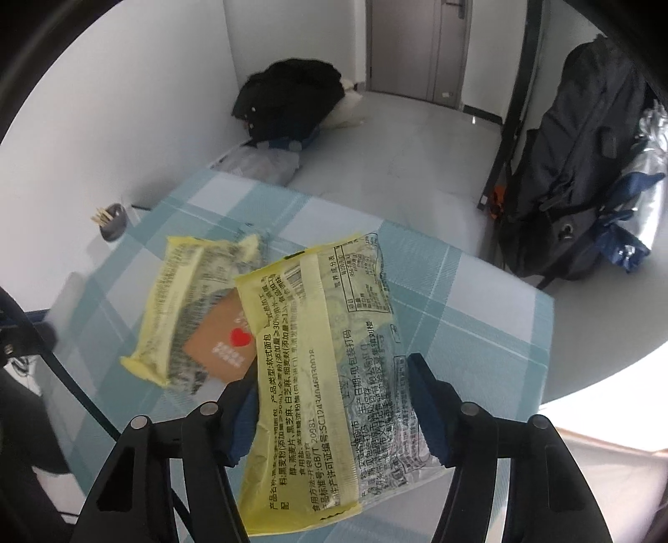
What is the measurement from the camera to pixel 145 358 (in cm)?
13.8

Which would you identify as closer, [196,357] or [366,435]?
[366,435]

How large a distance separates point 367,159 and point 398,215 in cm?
38.3

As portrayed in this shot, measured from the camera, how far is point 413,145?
3.561ft

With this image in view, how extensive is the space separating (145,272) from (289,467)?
0.728ft

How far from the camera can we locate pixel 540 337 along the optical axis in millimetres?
144

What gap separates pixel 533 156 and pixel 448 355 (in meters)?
0.275

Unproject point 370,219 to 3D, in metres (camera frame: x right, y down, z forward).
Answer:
(0.025, -0.060, 0.209)

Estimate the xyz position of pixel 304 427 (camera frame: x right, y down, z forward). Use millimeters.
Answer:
(-12, 48, 81)

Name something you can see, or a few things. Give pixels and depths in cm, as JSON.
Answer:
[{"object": "yellow wrapper", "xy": [330, 376], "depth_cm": 8.7}]

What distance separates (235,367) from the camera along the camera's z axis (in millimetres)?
136

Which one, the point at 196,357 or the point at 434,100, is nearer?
the point at 196,357

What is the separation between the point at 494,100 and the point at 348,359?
2213mm

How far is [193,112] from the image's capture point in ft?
2.276

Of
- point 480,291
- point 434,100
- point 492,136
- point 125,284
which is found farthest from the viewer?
point 434,100

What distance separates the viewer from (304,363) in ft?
0.300

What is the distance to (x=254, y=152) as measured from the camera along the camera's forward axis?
86.3cm

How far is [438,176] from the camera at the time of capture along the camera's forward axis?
935mm
